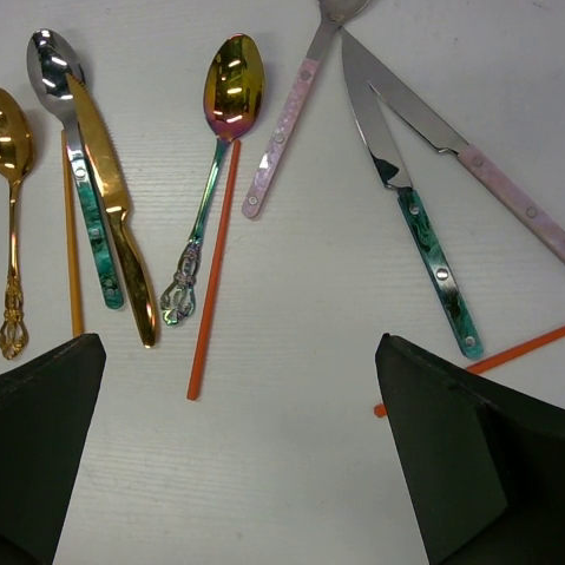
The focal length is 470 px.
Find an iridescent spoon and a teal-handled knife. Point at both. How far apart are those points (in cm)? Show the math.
Iridescent spoon: at (234, 90), depth ≈ 30.6 cm
Teal-handled knife: at (367, 113), depth ≈ 31.4 cm
Gap across the image ≈ 9.1 cm
Depth gap = 31.4 - 30.6 = 0.8 cm
Distance = √(gap across the image² + depth gap²) = √(9.1² + 0.8²) = 9.1 cm
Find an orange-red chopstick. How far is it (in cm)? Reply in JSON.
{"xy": [202, 343], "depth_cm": 33.1}
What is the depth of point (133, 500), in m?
0.339
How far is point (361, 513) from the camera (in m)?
0.309
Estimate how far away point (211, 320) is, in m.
0.332
